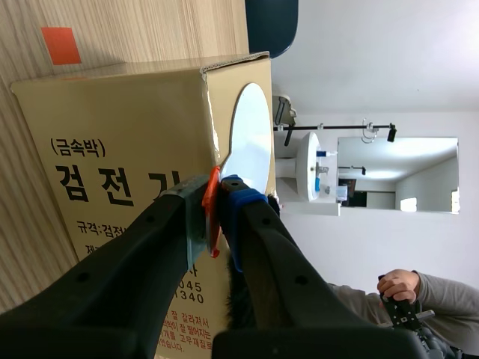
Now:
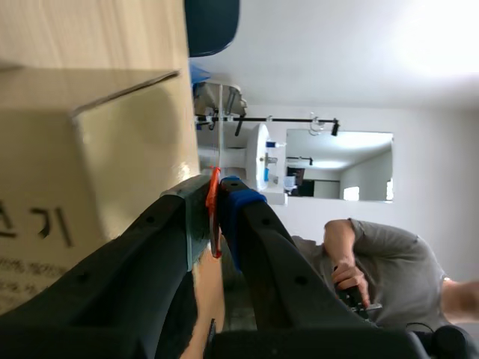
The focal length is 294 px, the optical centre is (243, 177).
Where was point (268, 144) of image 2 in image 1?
[318, 154]
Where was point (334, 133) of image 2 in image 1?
[390, 139]
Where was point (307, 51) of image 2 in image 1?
[359, 55]
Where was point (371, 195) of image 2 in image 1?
[432, 206]
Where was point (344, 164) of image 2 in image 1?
[401, 173]
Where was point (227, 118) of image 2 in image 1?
[278, 128]
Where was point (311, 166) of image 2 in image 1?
[364, 176]
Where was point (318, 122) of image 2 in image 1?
[372, 128]
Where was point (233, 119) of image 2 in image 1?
[283, 128]
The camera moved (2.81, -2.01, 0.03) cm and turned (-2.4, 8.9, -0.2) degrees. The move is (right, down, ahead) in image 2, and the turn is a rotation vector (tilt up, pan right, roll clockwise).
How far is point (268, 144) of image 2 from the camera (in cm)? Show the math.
Match in image 1: (318, 154)
Lens distortion: small
Without the rotation = (318, 154) rotated by (2.4, -8.9, 0.2) degrees = (271, 143)
Disparity in x = 271 - 268 = 3 px, too small to triangulate
Estimated depth ~ 245.5 cm
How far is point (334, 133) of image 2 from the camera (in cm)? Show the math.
Match in image 1: (390, 139)
Lens distortion: small
Without the rotation = (390, 139) rotated by (2.4, -8.9, 0.2) degrees = (337, 130)
Disparity in x = 337 - 334 = 3 px, too small to triangulate
Estimated depth ~ 178.7 cm
